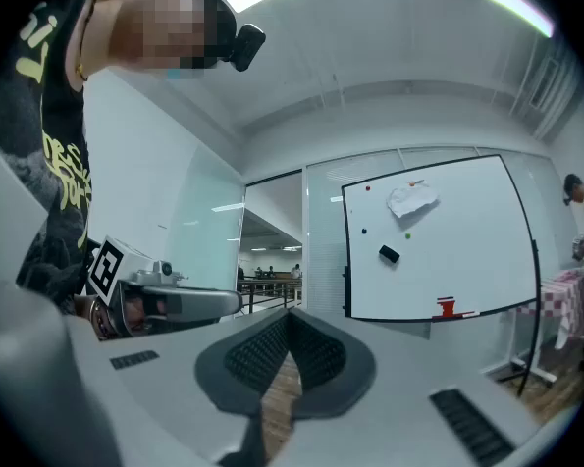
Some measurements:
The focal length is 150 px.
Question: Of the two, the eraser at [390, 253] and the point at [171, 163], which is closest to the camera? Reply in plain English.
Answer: the eraser at [390, 253]

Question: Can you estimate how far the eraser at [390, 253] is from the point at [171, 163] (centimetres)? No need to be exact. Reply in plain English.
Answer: They're about 192 cm apart.

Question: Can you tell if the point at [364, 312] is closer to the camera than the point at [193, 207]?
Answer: Yes.

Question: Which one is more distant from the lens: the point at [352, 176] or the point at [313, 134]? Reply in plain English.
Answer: The point at [313, 134] is further.

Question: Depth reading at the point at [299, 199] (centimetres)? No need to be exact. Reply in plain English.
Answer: Estimated at 190 cm.

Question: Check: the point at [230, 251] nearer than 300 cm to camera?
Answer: Yes.

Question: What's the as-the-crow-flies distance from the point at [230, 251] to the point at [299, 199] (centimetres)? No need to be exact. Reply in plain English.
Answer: Somewhere around 111 cm.

